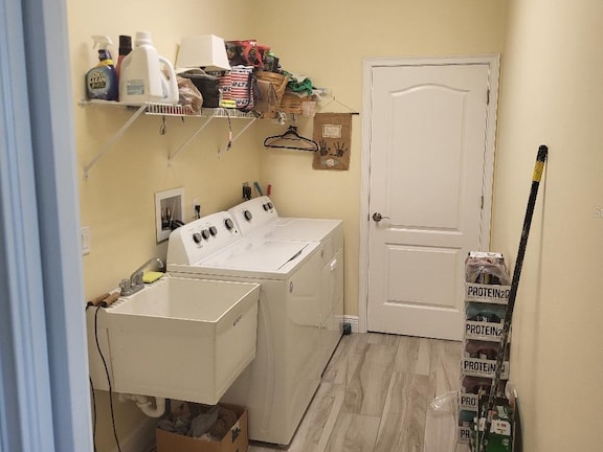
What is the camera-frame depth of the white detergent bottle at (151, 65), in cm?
199.1
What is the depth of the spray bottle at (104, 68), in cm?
200.0
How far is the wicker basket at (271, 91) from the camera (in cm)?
320.1
